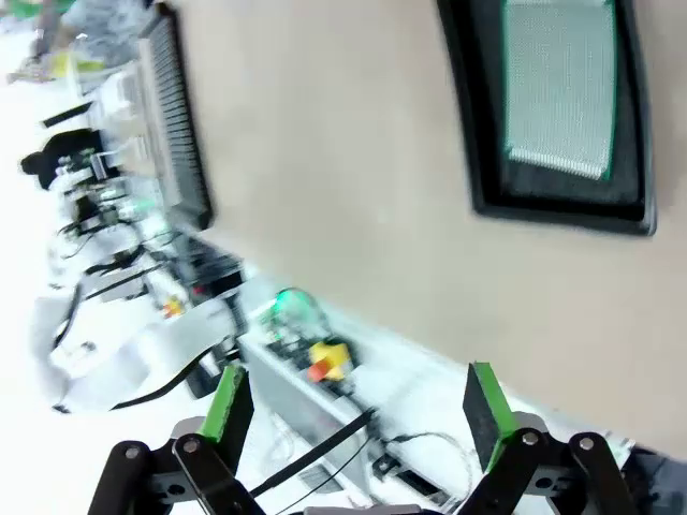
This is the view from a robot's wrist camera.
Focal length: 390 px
The PCB near [560, 87] lies at roughly 20cm from the camera.
Comparing the spot at [46, 72] with the spot at [478, 425], the nearer to the camera is the spot at [478, 425].
The distance from the PCB near [560, 87] to the spot at [395, 246] is 24cm.
The range from the camera to the spot at [167, 121] is 75cm.
The estimated depth of the spot at [395, 246] from the camera is 41cm.
The estimated depth of the spot at [507, 390] from the camera is 35cm.
The distance from the camera to the spot at [213, 339] is 94cm.
